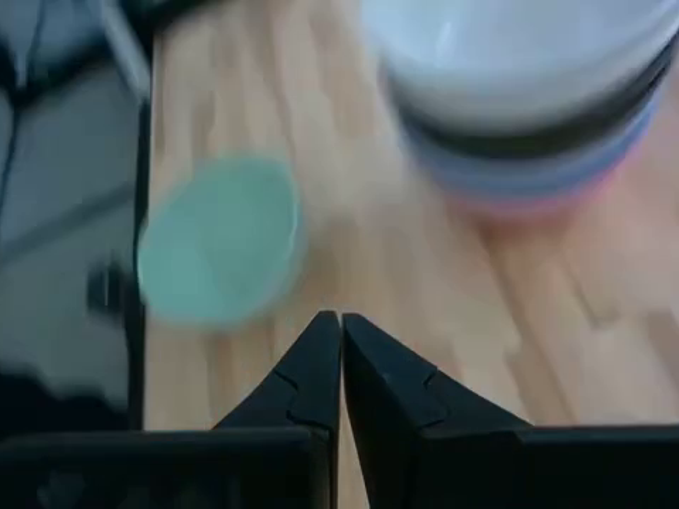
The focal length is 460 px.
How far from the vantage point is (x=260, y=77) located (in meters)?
0.53

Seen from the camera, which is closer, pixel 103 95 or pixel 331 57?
pixel 331 57

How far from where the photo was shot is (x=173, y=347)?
1.377 feet

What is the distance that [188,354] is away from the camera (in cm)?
41.0

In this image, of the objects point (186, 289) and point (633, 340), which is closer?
point (633, 340)

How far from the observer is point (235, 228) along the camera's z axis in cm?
41.8

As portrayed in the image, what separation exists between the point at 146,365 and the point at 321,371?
1.311 feet

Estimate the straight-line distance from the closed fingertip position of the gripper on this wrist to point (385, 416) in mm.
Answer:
37

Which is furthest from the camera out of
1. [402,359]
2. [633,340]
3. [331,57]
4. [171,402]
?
[331,57]

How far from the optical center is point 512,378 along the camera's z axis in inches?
12.27

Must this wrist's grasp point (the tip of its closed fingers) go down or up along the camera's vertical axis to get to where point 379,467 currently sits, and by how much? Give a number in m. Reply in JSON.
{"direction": "down", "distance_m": 0.018}

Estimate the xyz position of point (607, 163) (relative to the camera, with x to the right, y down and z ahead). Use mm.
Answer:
(146, -50, 261)

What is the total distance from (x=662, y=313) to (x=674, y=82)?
0.18 m

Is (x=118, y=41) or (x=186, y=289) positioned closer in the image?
(x=186, y=289)

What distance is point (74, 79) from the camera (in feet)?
2.30

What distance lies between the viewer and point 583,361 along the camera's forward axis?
30.2 cm

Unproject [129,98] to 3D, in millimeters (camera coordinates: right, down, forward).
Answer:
(-293, -218, 620)

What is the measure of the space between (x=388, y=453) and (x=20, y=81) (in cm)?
88.8

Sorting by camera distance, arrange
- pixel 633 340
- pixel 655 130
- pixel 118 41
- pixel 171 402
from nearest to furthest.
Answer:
pixel 633 340
pixel 655 130
pixel 171 402
pixel 118 41

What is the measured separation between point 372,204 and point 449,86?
192mm

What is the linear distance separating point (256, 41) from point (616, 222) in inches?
17.46

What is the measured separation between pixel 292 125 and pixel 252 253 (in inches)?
5.96

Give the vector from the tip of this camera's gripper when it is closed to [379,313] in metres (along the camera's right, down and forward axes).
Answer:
(0.028, 0.027, 0.252)

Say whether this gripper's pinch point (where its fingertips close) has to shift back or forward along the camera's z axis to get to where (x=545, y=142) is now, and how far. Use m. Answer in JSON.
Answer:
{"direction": "forward", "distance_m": 0.116}

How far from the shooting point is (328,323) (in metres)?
0.10

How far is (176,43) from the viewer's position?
24.79 inches

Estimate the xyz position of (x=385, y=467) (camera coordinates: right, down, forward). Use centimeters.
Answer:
(0.7, 3.4, 7.5)
